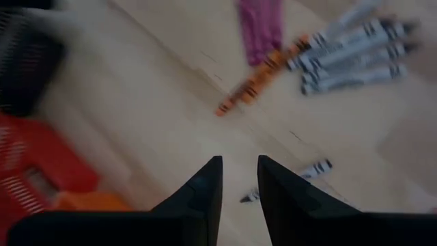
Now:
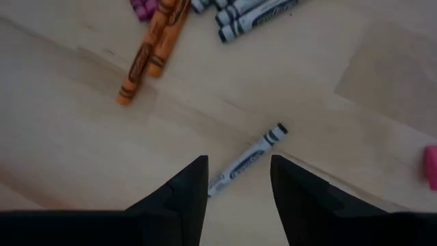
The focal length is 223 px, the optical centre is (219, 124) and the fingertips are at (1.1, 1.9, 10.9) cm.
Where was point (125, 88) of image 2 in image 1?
[224, 105]
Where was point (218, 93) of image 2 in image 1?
[288, 127]
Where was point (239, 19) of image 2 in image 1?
[318, 82]
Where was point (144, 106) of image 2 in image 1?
[233, 121]
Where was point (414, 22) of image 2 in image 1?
out of view
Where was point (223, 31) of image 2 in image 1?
[305, 87]
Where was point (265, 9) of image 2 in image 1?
[338, 81]
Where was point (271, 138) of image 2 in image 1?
[319, 168]
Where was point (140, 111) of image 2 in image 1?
[229, 124]
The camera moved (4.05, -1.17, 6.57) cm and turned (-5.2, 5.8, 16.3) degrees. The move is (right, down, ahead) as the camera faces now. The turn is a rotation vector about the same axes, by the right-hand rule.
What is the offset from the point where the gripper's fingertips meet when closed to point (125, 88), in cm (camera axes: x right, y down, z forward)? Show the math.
In image 1: (224, 105)
Lens distortion: small
Without the rotation = (224, 105) rotated by (5.2, -5.8, -16.3) degrees = (193, 87)
Shift in x = 193 − 125 = 68 px
Pixels from centre = 193 − 219 = -26 px
Depth = (focal length × move right − pixels from centre × move ahead) ÷ shift = (223 × 4.05 − (-26) × 6.57) ÷ 68 = (903.15 − (-170.82)) ÷ 68 = 1073.97 ÷ 68 = 15.8 cm
Right of the camera = (x − centre x) × depth ÷ focal length = (125 − 219) × 15.8 ÷ 223 = -6.7 cm
Down from the camera = (y − centre y) × depth ÷ focal length = (88 − 124) × 15.8 ÷ 223 = -2.6 cm
Offset = (right, down, depth) − fingertips = (-6.7, -2.6, 15.8) − (1.1, 1.9, 10.9) = (-7.8, -4.5, 4.9) cm
If I closed now, would that point be between the fingertips? no
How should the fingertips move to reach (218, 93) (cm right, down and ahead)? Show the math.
In image 1: (288, 127)
Lens distortion: small
Without the rotation = (288, 127) rotated by (5.2, -5.8, -16.3) degrees = (260, 91)
Shift in x = 260 − 218 = 42 px
Pixels from centre = 260 − 219 = 41 px
Depth = (focal length × move right − pixels from centre × move ahead) ÷ shift = (223 × 4.05 − 41 × 6.57) ÷ 42 = (903.15 − 269.37) ÷ 42 = 633.78 ÷ 42 = 15.1 cm
Right of the camera = (x − centre x) × depth ÷ focal length = (218 − 219) × 15.1 ÷ 223 = -0.1 cm
Down from the camera = (y − centre y) × depth ÷ focal length = (93 − 124) × 15.1 ÷ 223 = -2.1 cm
Offset = (right, down, depth) − fingertips = (-0.1, -2.1, 15.1) − (1.1, 1.9, 10.9) = (-1.2, -4.0, 4.2) cm
If I closed now, would that point be between the fingertips? no
